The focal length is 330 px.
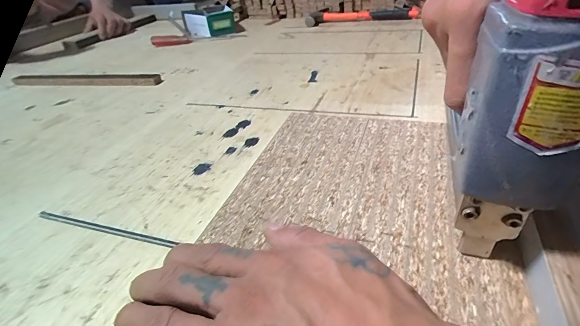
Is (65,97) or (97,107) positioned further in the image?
(65,97)

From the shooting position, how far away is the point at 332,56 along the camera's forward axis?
1.942 feet

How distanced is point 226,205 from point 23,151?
0.31m

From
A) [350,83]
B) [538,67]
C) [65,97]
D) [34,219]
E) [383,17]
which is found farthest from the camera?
[383,17]

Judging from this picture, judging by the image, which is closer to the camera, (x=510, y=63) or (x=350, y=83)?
(x=510, y=63)

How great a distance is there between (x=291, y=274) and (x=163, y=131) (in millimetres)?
313

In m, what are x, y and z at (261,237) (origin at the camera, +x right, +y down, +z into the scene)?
(-0.019, 0.050, 0.219)

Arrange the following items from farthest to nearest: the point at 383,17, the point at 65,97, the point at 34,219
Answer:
1. the point at 383,17
2. the point at 65,97
3. the point at 34,219

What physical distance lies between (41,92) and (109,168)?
358 mm

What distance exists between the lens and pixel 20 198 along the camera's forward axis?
1.040 feet

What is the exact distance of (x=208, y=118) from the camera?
0.43 meters

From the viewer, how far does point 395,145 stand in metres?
0.29

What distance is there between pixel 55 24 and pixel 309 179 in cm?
93.8

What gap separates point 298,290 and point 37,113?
527mm

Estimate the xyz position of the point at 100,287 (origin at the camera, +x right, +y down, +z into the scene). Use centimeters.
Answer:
(-12.8, 8.5, 22.2)

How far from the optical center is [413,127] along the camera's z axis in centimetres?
31.6

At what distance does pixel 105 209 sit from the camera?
29.0cm

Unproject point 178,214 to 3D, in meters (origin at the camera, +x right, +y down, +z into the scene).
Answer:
(-0.094, 0.044, 0.277)

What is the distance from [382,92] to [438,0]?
0.884 ft

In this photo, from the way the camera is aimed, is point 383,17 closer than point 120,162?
No

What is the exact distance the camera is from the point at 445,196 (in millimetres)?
235

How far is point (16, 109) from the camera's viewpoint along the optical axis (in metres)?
0.50

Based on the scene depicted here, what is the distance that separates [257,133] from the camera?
37.8 centimetres
